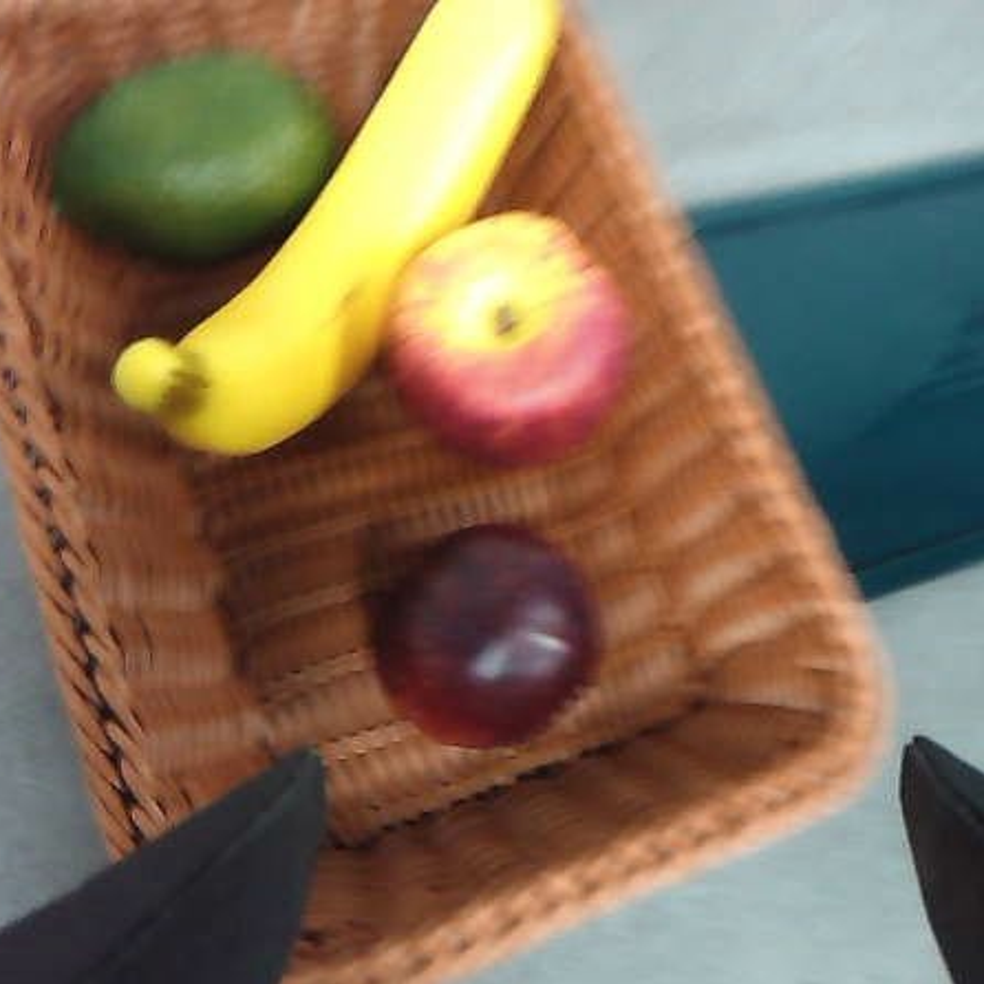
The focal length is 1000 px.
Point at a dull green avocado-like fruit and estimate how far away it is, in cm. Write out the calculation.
Position in the image: (195, 151)
Edge pixels: (72, 220), (318, 97)
Span in pixels = √((318 − 72)² + (220 − 97)²) = 275 px
Actual span ≈ 8.1 cm
Depth = focal length × actual span ÷ span in pixels = 1000 × 8.1 ÷ 275 = 29.5 cm
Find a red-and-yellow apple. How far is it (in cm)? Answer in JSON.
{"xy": [506, 336], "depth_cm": 27.4}
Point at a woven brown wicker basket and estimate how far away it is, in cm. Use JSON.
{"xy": [49, 440], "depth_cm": 25.0}
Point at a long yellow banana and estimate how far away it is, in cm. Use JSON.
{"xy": [371, 210], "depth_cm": 29.6}
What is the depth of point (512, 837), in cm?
26.9
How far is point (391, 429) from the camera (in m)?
0.326
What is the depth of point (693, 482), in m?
0.310
